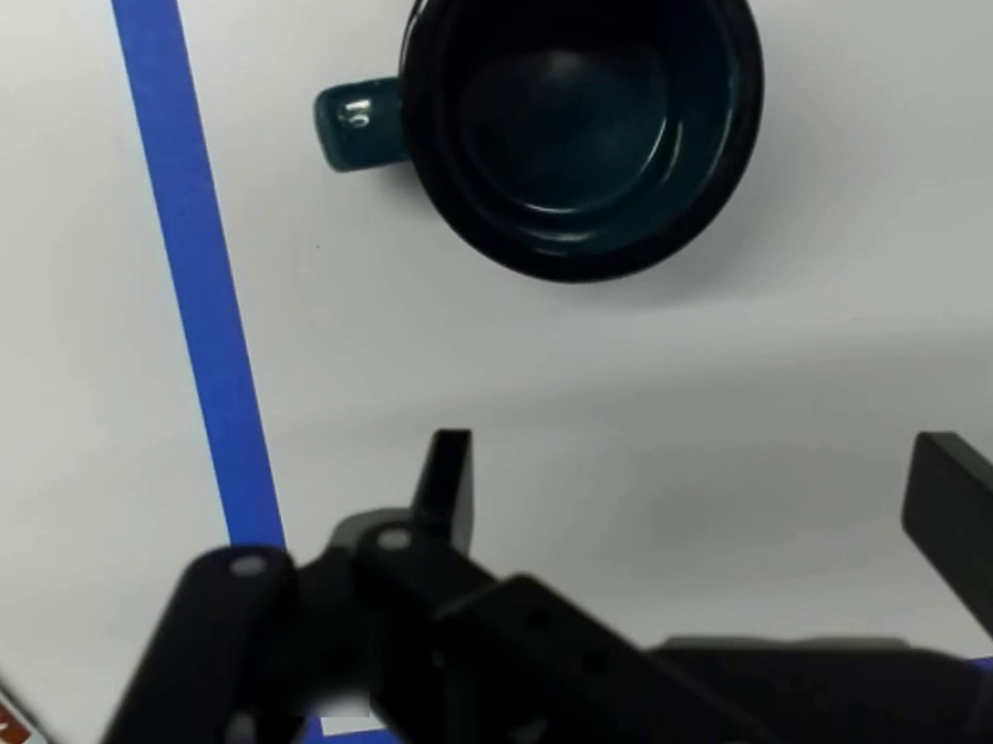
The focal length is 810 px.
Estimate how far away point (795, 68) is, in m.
0.310
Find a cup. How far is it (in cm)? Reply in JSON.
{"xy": [566, 112], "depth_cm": 26.8}
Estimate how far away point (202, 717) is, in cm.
8.2
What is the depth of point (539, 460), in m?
0.352
